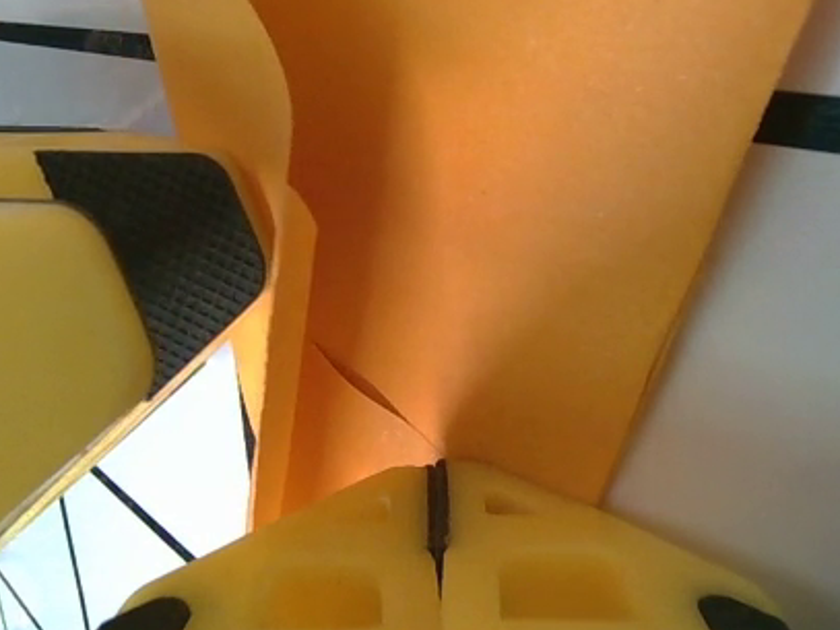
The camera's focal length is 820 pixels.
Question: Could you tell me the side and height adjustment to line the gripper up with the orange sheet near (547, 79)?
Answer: 0.3 inches to the right, 2.0 inches up

